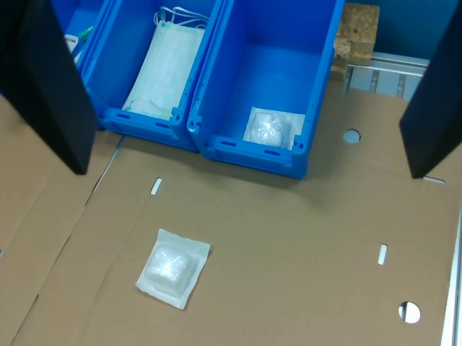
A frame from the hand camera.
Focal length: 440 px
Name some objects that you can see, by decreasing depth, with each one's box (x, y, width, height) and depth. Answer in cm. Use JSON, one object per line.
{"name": "wooden block", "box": [337, 3, 43, 50], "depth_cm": 70.2}
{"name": "wooden block", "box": [349, 52, 23, 14], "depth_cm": 70.0}
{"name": "blue plastic bin", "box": [188, 0, 156, 178], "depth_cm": 68.8}
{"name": "wooden block", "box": [330, 66, 17, 15], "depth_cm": 68.5}
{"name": "wooden block", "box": [333, 38, 18, 29], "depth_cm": 68.4}
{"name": "white face mask", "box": [122, 7, 84, 113], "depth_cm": 67.4}
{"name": "blue plastic bin", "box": [82, 0, 140, 151], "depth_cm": 63.9}
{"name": "white sealed medical package", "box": [243, 107, 62, 43], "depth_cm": 61.6}
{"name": "white sealed medical package", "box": [136, 229, 74, 80], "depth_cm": 54.3}

